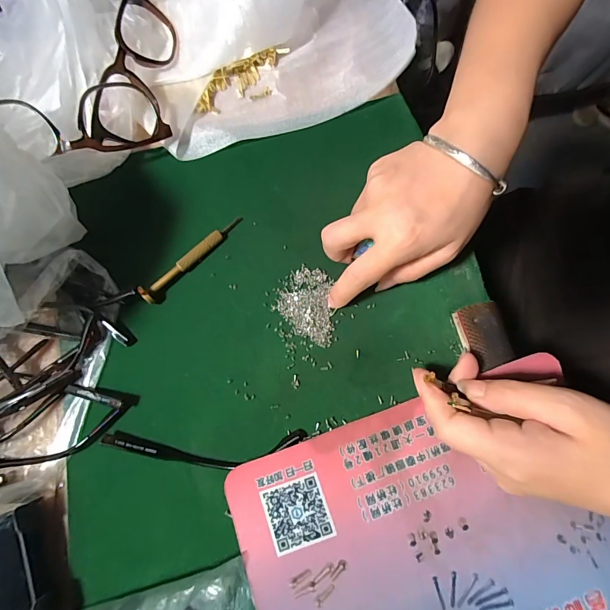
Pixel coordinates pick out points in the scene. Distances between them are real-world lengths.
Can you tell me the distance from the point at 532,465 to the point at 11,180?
31.0 cm

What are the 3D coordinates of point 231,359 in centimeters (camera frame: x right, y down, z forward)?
(-5.3, 3.9, 25.5)

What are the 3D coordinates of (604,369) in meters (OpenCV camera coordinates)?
(0.247, 0.053, 0.290)

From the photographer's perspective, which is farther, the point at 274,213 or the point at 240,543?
the point at 274,213

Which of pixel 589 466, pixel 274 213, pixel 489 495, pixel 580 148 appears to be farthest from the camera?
pixel 580 148

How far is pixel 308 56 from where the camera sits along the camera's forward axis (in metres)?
0.319

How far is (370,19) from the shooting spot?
31.2 centimetres

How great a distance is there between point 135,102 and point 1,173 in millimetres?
140

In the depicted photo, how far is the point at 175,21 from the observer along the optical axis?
305mm

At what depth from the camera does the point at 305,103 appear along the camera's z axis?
0.313 meters

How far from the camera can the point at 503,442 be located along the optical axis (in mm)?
176

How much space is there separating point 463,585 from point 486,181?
0.240m

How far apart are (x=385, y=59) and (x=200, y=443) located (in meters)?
0.338

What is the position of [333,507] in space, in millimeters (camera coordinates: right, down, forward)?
(18, 127, 222)

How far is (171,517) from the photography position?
0.755 ft

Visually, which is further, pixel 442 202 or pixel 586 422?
pixel 442 202

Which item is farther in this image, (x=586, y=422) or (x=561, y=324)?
(x=561, y=324)

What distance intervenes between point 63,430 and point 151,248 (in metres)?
0.143

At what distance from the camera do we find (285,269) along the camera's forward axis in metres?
0.272

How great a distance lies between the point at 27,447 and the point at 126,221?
17.6 centimetres

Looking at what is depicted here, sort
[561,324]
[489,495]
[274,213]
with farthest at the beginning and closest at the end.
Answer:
[561,324], [274,213], [489,495]

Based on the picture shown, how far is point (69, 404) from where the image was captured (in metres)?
0.248

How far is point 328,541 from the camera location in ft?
0.717
